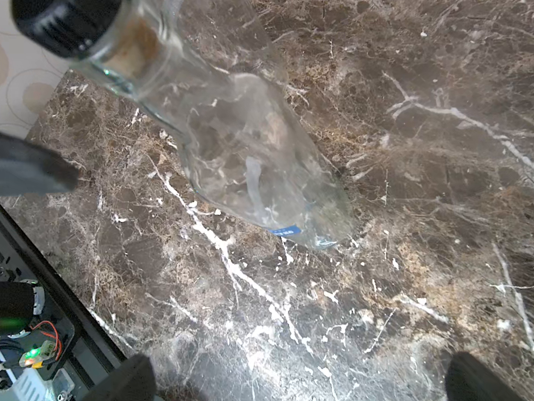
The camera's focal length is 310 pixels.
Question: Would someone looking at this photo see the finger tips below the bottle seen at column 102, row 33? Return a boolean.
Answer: True.

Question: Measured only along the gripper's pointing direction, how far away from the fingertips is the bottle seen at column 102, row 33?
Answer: Approximately 0.8 in.

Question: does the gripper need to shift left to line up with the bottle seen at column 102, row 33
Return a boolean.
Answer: true

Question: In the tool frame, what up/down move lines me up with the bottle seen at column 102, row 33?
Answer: Up 3.4 in.

